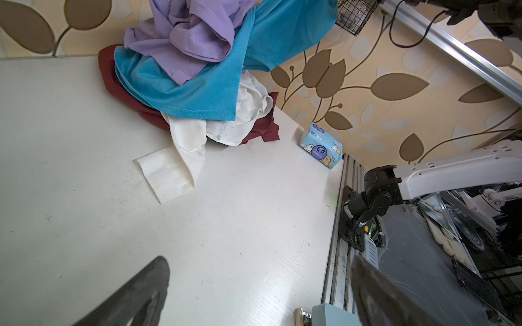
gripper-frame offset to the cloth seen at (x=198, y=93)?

11.3 cm to the left / 4.2 cm up / 30.3 cm forward

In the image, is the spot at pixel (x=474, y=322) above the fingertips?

no

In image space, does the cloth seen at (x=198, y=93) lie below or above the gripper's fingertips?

above

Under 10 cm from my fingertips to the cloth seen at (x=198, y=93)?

no

